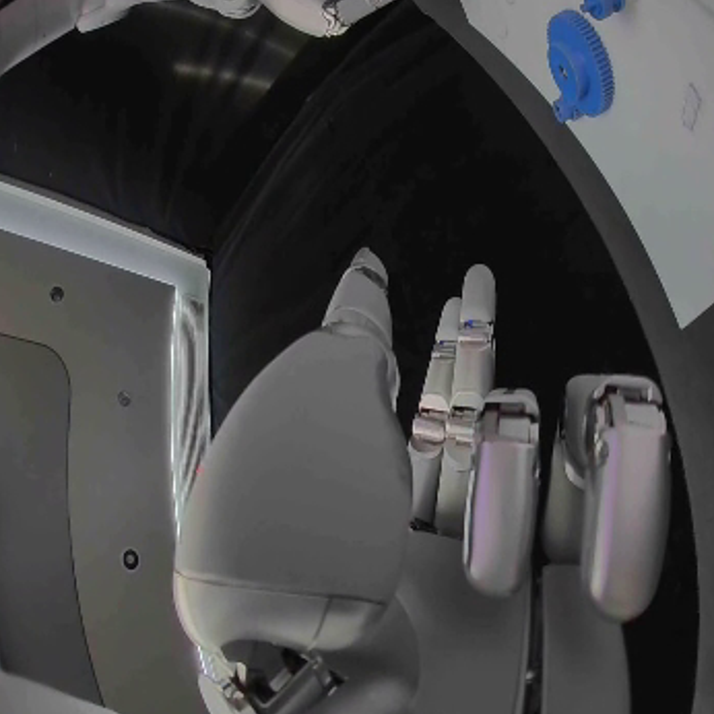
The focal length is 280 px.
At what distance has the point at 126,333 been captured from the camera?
99.4 cm

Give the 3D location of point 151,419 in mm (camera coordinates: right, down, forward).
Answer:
(-871, 204, 1014)

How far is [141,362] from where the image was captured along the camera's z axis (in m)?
1.023

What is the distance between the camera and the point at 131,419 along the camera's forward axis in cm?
95.2

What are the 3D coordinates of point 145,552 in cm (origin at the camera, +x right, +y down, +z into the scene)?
(-87.1, 61.7, 86.3)

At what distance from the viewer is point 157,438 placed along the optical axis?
101.5cm

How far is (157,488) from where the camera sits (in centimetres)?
96.8

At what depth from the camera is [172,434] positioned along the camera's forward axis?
41.82 inches

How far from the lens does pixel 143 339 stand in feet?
3.425

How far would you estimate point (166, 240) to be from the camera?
3.855 feet

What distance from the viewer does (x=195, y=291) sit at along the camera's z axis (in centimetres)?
125.3
